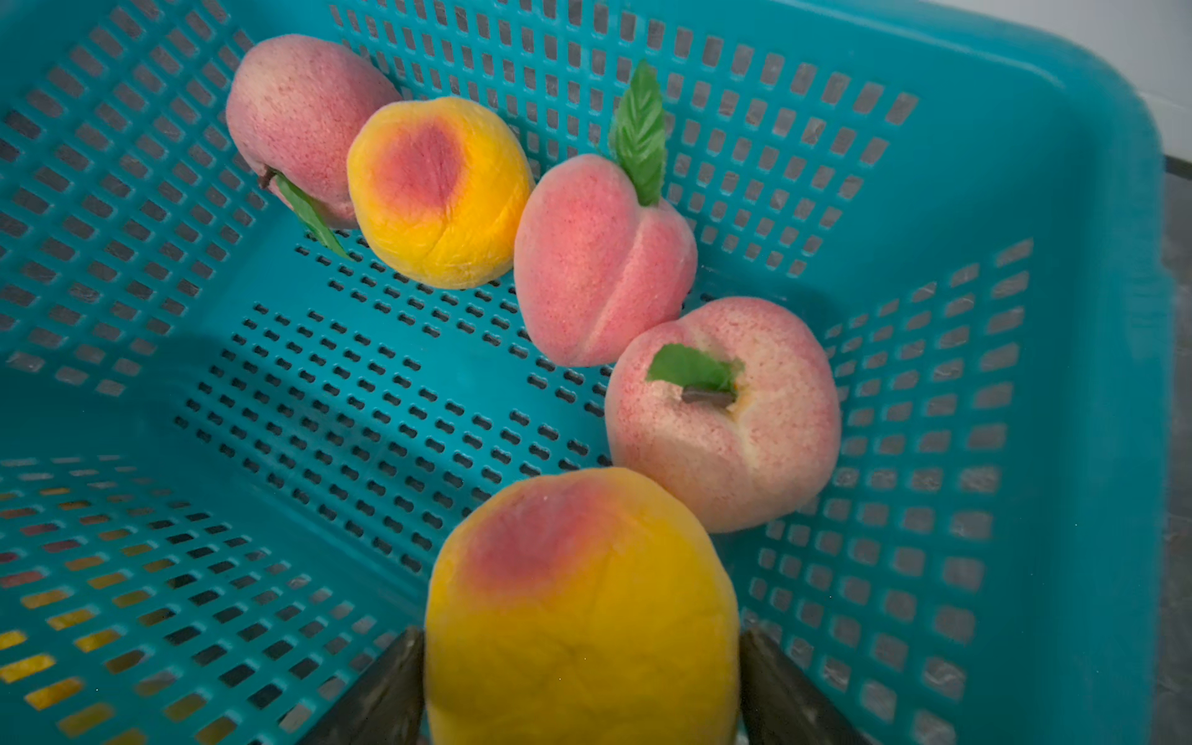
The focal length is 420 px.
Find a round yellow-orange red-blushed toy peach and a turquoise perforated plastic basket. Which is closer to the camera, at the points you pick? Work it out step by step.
Round yellow-orange red-blushed toy peach: at (581, 612), depth ≈ 7.6 cm
Turquoise perforated plastic basket: at (1064, 323), depth ≈ 9.6 cm
Comparison: 7.6 < 9.6
Closer: round yellow-orange red-blushed toy peach
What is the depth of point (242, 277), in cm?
22.6
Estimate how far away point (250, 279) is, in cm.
22.7
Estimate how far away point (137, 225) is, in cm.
19.3
